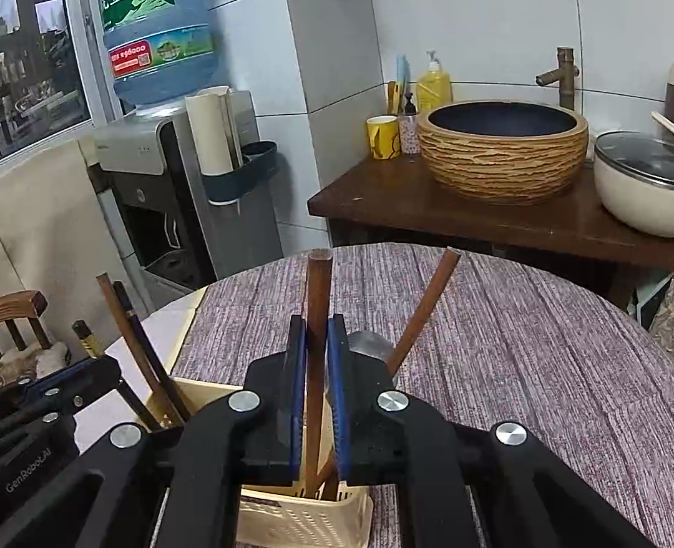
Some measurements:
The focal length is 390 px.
Query: is the surface at <475, 468> closer than 0.13 m to the camera
Result: Yes.
Query: Distance between the surface at <126, 234> and the surface at <624, 225> please
Answer in metres. A rough figure will do. Tell me briefly.
Result: ~1.19 m
Query: i need the depth for the surface at <624, 225>
Answer in metres. A rough figure will do. Tell me briefly.
Result: It's roughly 0.56 m from the lens.
Query: Camera-to-surface at <342, 82> range? Answer in metres. A rough figure will do. Tell me briefly.
Result: It's about 0.87 m away.
Query: More than 2 m between the camera and the surface at <216, 149>?
Result: No.
Query: In this picture, how far from the camera is the surface at <126, 234>? Answer in metres. A rough figure will do. Tell me briefly.
Result: Somewhere near 0.96 m.
